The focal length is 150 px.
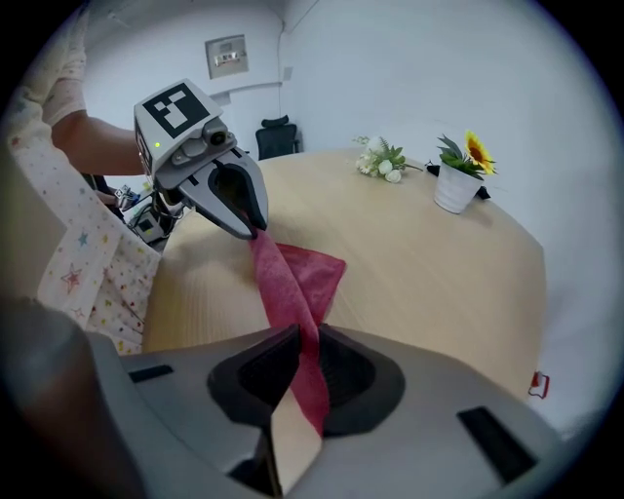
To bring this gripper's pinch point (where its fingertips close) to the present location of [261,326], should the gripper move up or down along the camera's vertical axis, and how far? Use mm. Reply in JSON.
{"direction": "down", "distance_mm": 21}

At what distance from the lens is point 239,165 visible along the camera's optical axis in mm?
157

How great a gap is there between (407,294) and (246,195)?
0.763 feet

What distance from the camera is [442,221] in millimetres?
239

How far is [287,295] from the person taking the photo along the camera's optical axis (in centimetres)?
13.8

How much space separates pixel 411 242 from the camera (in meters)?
0.20

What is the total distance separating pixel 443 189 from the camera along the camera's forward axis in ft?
0.82

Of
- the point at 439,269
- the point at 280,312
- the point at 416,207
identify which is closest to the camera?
the point at 280,312

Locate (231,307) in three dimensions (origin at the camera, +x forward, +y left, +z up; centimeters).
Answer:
(15.1, 9.0, -6.2)

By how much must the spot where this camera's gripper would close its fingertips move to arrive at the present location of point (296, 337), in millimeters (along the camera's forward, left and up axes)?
(-11, 3, -7)

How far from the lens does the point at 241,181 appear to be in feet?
0.56

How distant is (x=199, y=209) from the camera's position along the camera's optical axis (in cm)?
13.4

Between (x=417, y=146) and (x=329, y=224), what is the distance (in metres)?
0.75

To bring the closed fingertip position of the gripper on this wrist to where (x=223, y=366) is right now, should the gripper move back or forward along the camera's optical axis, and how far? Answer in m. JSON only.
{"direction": "back", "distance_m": 0.062}

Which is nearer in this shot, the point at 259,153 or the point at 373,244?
the point at 373,244

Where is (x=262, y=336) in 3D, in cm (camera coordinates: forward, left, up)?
(8.0, 2.9, -5.1)

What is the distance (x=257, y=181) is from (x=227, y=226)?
0.231ft

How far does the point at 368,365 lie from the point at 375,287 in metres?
0.12

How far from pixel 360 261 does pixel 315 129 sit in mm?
1672

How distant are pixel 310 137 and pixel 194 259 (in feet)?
5.86

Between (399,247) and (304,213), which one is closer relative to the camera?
(399,247)

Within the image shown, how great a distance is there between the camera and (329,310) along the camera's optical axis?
14.6cm

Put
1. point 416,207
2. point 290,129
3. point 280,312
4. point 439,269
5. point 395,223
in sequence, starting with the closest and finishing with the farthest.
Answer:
point 280,312 → point 439,269 → point 395,223 → point 416,207 → point 290,129

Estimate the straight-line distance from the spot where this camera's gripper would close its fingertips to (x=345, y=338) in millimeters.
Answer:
37

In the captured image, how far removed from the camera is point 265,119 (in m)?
1.46

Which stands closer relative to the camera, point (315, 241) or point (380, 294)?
point (380, 294)

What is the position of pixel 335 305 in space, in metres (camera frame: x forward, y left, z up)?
(0.149, -0.026, -0.055)
